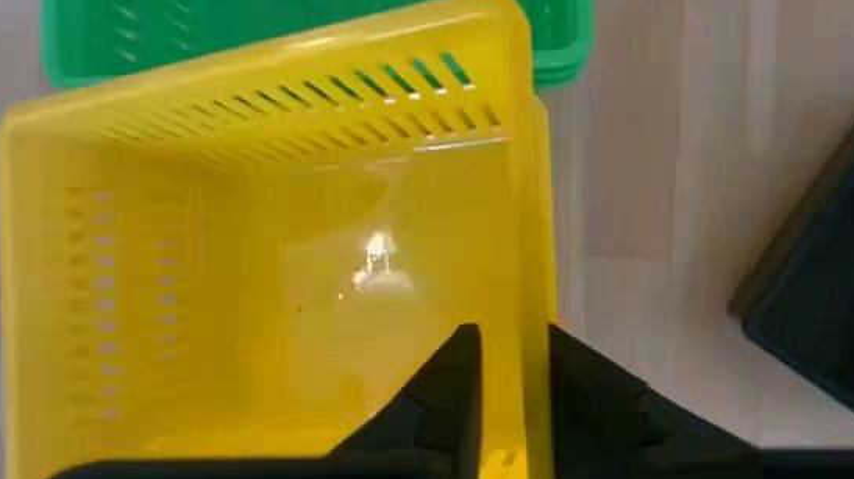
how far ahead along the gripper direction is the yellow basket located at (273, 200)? 10.4 centimeters from the fingertips.
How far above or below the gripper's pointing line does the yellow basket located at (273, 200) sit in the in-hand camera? Jog 0.9 centimeters up.
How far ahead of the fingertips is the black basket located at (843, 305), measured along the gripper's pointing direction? Estimated 12.7 centimeters.
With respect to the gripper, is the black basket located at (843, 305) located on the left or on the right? The answer is right.
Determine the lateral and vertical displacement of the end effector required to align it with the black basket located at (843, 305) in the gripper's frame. You'd move 17.5 centimeters to the right and 4.8 centimeters down.
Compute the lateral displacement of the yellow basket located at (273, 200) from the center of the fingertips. Probably 8.7 centimeters to the left.
